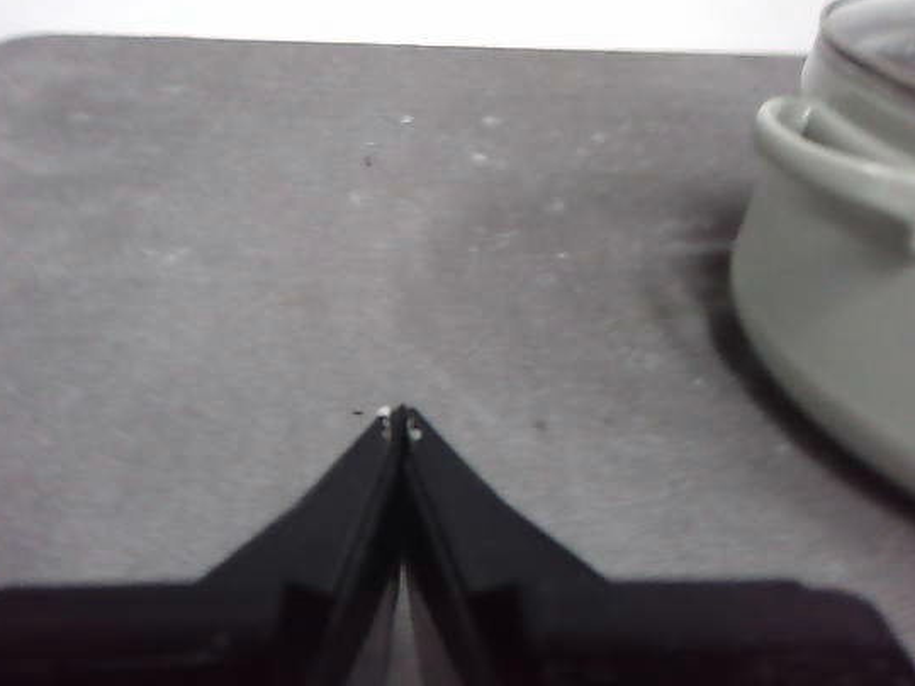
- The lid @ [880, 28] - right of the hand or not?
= Yes
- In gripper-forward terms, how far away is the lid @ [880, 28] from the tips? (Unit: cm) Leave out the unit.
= 23.3
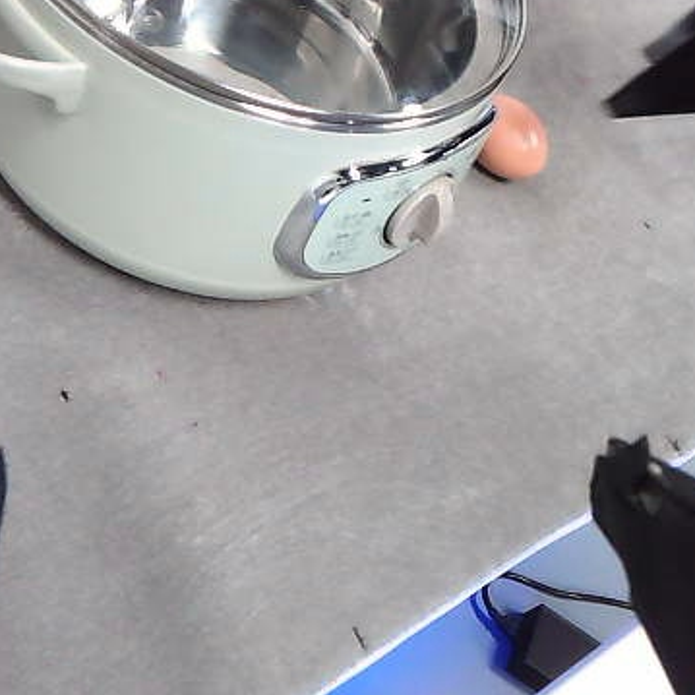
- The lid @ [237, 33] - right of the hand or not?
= No
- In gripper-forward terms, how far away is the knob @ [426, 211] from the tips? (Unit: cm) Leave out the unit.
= 25.6
